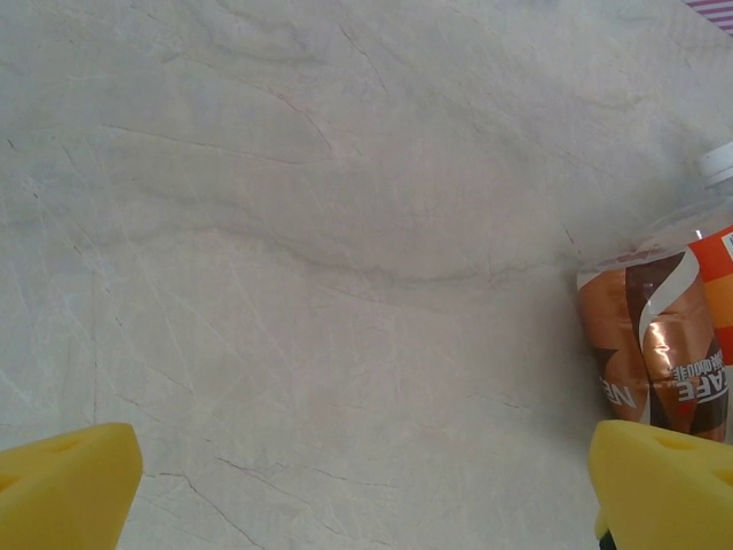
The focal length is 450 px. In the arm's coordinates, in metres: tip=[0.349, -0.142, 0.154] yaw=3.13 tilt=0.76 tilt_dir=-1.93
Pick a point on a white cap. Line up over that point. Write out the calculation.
White cap: pixel (716, 163)
Where the gripper would land: (274, 416)
Offset right in the picture ≈ 0.273 m
Offset up in the picture ≈ 0.155 m
Picture right, in the arm's axes = (cos(yaw), sin(yaw)) = (cos(3.13), sin(3.13)) = (-1.000, 0.012)
Picture up, in the arm's axes = (-sin(yaw), cos(yaw)) = (-0.012, -1.000)
Move = offset right · picture right + offset up · picture up = 0.273 · (-1.000, 0.012) + 0.155 · (-0.012, -1.000) = (-0.275, -0.152) m
New position = tip + move = (0.349, -0.142) + (-0.275, -0.152) = (0.074, -0.294) m
Distance to move = √((-0.275)² + (-0.152)²) = 0.314 m
Lined up before the move (within 0.02 m)? 0.314 ≥ 0.02, so no
